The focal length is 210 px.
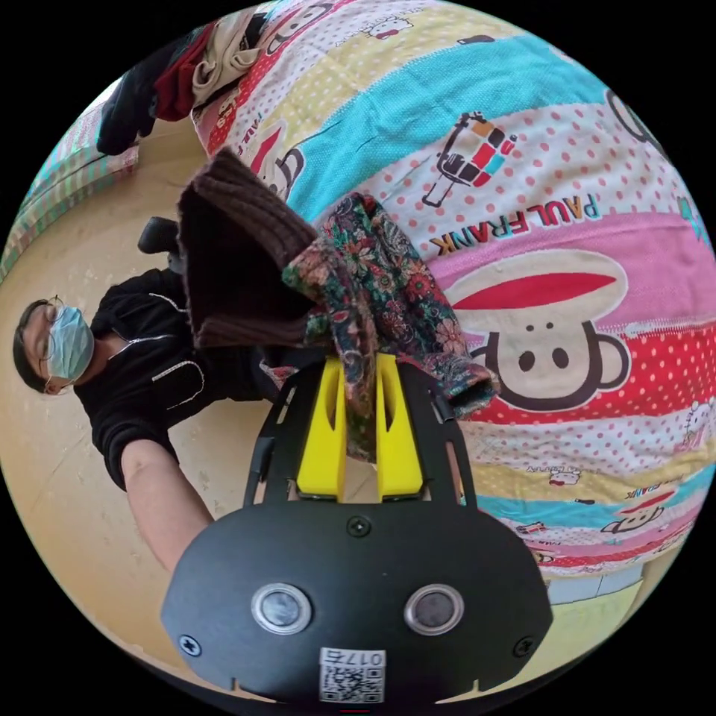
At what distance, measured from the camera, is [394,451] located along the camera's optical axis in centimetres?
6.9

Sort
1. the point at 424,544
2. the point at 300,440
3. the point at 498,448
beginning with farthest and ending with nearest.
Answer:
the point at 498,448 → the point at 300,440 → the point at 424,544

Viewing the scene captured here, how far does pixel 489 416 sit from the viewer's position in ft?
0.836

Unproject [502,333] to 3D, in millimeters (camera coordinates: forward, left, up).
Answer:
(201, -164, 36)

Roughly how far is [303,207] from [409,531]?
34.5cm

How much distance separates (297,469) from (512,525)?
0.602 m

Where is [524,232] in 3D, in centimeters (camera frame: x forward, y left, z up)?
(13.6, -16.0, 12.6)

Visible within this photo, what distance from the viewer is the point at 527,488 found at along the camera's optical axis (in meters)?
0.269

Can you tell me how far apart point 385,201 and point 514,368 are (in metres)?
0.247

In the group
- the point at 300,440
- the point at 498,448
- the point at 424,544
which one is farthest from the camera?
the point at 498,448

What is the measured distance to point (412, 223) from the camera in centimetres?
19.4

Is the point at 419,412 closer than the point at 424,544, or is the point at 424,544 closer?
the point at 424,544

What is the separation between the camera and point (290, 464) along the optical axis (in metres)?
0.064

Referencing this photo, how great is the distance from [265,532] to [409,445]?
0.177 feet

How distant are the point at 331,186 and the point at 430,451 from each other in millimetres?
298

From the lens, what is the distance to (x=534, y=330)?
0.176 m

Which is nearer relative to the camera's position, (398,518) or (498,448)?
(398,518)

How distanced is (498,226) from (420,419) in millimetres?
204

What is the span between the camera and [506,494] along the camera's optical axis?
30.6 centimetres

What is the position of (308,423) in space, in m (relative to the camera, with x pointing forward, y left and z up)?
(0.078, 0.019, -0.023)

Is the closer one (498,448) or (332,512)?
(332,512)

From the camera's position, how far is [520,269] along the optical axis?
158 mm

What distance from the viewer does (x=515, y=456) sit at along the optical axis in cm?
25.6
